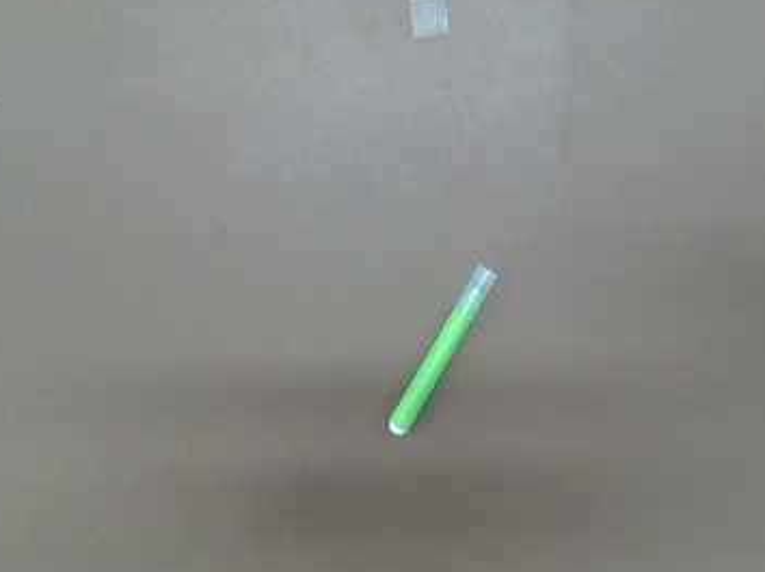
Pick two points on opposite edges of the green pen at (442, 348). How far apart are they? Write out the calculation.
True size ≈ 13.0 cm
Opposite edges: (395, 432), (488, 271)
Size in the image = sqrt((488 - 395)^2 + (432 - 271)^2) = 186 px
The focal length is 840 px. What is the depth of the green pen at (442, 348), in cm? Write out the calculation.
Distance = focal length * true size / size in the image = 840 * 13.0 / 186 = 58.7 cm
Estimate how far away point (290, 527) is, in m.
0.610
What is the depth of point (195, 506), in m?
0.608
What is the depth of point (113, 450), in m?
0.604
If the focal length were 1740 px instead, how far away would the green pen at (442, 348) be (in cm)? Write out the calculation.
Distance = focal length * true size / size in the image = 1740 * 13.0 / 186 = 121.6 cm
